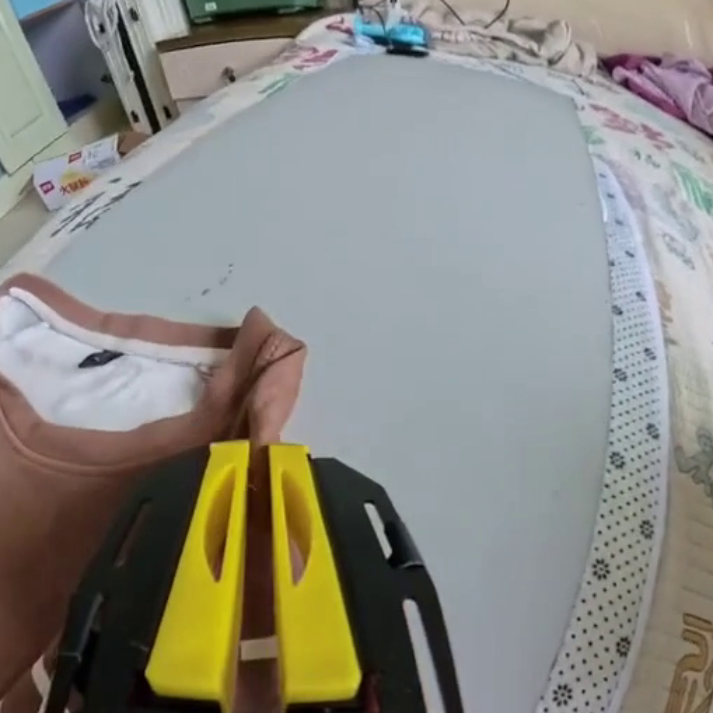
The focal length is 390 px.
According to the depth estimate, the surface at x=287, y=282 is 31.4 cm from the camera.
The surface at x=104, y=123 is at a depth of 201.1 cm.
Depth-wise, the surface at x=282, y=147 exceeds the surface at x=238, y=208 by 9.7 cm.
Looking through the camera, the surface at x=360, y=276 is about 31.9 cm away.
